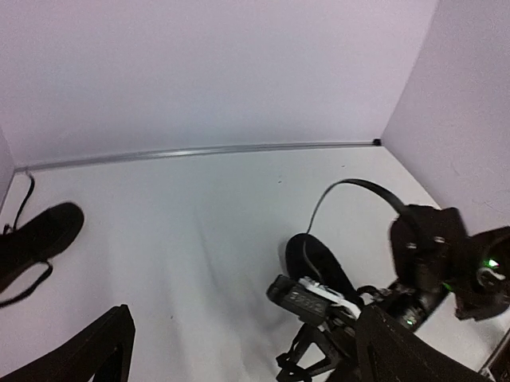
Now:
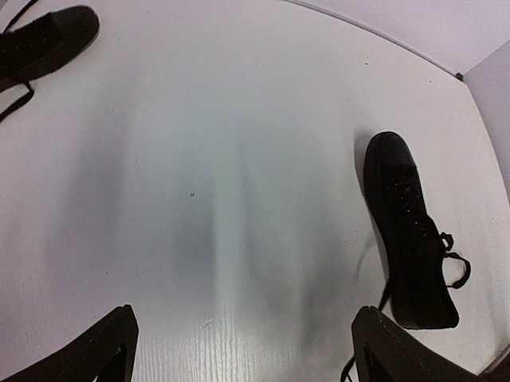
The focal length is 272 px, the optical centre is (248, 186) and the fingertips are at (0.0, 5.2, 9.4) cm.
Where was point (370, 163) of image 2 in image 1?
[288, 261]
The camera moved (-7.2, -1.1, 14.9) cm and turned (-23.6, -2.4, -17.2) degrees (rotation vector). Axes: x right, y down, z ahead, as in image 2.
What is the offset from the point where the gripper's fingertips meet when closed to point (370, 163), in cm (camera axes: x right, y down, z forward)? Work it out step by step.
Match in image 1: (288, 261)
Lens distortion: too large to triangulate
Estimated depth ~ 29.9 cm
Right of the camera ~ 14.4 cm
Down from the camera ~ -2.7 cm
Offset = (right, down, depth) - fingertips = (14.4, -2.7, 29.9) - (0.0, 5.2, 9.4) = (14.4, -7.9, 20.5) cm
Between the fingers? no
